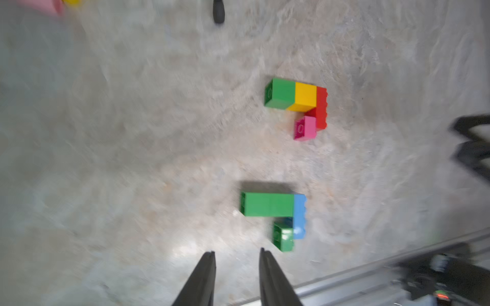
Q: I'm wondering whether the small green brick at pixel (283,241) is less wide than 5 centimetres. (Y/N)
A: Y.
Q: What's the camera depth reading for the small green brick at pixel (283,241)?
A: Roughly 25.7 centimetres.
